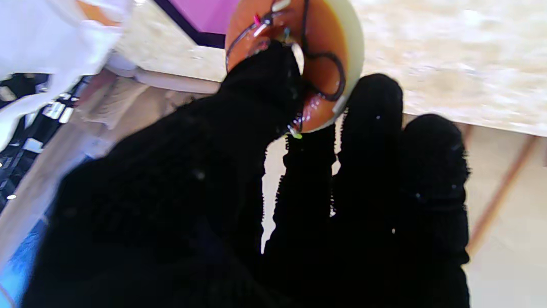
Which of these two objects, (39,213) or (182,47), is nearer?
(182,47)

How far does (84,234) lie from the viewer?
5.3 centimetres

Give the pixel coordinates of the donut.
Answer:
(316, 37)

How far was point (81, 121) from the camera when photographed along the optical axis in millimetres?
1044

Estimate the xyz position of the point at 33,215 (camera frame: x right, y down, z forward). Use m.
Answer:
(-0.782, 0.202, 0.922)

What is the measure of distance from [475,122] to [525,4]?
0.184 meters

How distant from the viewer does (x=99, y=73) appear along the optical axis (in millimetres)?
1144

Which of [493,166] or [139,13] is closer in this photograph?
[493,166]

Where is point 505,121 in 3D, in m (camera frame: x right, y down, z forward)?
(0.264, -0.037, 0.304)

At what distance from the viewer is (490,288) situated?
0.272 meters

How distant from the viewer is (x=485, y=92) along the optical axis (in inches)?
10.91

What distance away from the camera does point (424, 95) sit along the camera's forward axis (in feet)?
1.091

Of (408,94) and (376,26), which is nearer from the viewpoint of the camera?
(376,26)

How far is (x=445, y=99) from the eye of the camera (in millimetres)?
321

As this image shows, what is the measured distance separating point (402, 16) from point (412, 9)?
12 mm

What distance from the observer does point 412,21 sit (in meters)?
0.239

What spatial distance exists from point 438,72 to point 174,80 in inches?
27.48

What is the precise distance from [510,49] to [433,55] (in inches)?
2.42
